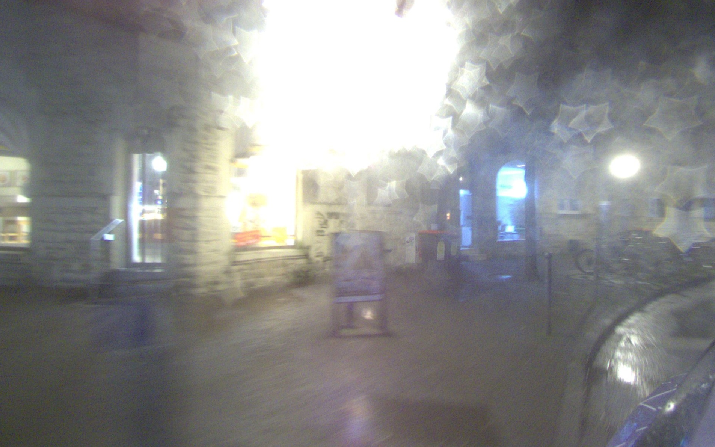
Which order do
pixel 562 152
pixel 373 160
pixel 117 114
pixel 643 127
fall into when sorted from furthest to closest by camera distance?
pixel 643 127, pixel 562 152, pixel 373 160, pixel 117 114

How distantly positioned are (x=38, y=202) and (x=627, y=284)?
39.5 ft

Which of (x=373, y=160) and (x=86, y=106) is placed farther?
(x=373, y=160)

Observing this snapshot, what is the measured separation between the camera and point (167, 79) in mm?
1587

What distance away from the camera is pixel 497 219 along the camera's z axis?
14.1 m

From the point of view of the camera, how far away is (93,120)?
256 inches

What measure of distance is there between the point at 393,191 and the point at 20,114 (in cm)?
825

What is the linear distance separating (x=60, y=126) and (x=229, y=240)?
361 centimetres

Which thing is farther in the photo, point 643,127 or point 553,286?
point 643,127

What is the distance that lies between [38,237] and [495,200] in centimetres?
1325

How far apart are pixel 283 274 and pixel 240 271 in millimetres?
1012

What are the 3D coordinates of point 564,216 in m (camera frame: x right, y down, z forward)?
(9.00, -0.30, 16.31)

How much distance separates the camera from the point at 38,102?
667 centimetres

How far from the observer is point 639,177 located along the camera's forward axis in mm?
18944

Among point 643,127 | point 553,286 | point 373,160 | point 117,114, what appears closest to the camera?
point 117,114

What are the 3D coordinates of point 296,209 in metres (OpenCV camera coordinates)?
(-1.34, -0.31, 8.18)

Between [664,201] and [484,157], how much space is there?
13518 millimetres

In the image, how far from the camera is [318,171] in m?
8.40

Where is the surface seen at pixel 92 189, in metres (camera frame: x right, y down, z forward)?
(-4.66, -0.59, 6.51)

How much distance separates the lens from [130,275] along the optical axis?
6.35m

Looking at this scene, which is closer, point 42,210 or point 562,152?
point 42,210

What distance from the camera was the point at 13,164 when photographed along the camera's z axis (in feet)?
27.2

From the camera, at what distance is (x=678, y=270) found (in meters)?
11.2
